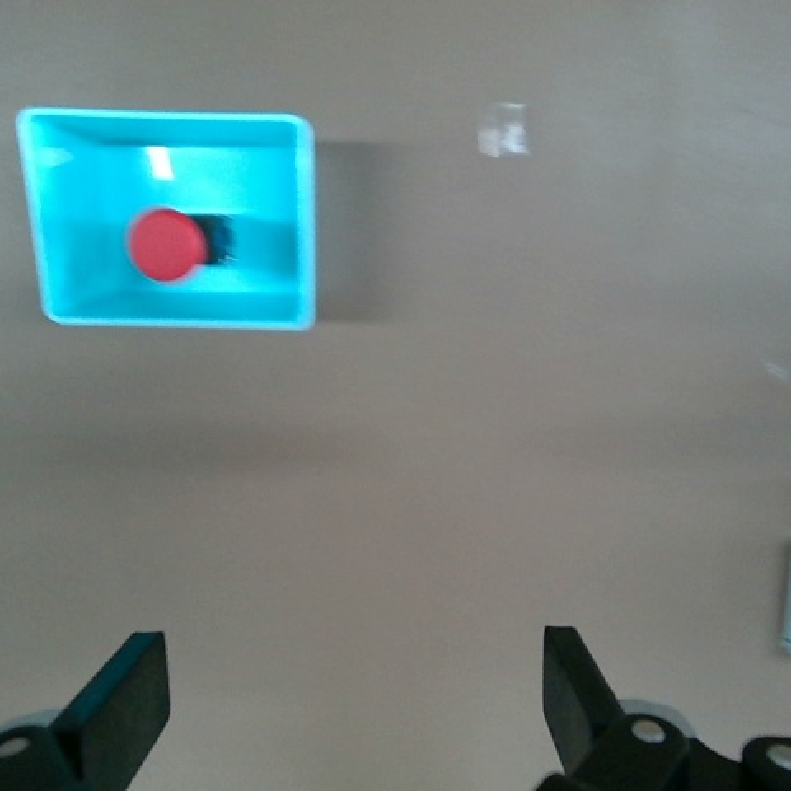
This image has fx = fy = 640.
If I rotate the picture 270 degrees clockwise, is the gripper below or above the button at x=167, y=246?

above

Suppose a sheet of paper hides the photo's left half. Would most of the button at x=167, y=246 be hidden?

yes

